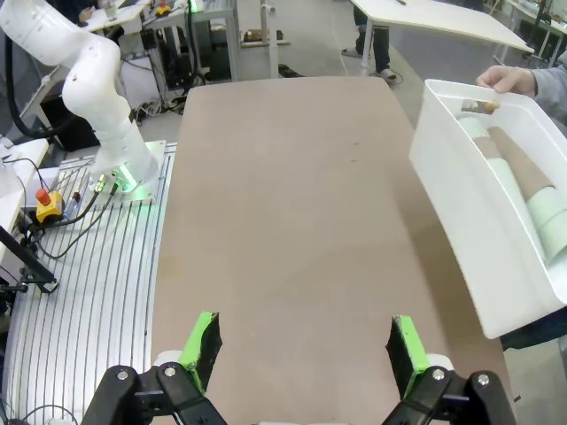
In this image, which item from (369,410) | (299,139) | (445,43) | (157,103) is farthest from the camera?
(445,43)

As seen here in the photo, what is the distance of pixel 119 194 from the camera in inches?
32.23

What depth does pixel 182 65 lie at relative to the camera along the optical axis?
89.54 inches

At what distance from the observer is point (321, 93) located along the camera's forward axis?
0.85 metres

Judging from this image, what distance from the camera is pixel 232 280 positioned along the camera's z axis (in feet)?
1.76

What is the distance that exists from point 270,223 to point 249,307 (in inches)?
6.69

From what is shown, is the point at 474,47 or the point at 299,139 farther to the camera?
the point at 474,47

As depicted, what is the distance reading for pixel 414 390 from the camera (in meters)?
0.08

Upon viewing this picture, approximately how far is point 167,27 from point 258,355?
2384 mm

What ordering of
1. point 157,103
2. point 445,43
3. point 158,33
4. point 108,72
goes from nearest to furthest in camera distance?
1. point 108,72
2. point 158,33
3. point 157,103
4. point 445,43

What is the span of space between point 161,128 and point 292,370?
2.19 metres

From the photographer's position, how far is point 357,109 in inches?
31.74

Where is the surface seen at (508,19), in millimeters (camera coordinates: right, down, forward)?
(2820, -2561, 2651)

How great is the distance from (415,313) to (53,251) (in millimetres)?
901

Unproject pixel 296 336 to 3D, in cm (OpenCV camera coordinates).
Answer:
(2.0, 17.9, 48.0)

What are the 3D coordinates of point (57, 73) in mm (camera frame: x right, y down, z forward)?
(-3178, -2115, 3282)

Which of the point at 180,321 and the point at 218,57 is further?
the point at 218,57

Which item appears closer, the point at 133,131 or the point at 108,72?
the point at 108,72

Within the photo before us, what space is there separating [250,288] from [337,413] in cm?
24.9

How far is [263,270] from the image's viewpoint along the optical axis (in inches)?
21.49

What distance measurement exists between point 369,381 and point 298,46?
325.3 centimetres

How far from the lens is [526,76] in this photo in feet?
1.32

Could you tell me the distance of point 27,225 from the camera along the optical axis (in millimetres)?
757
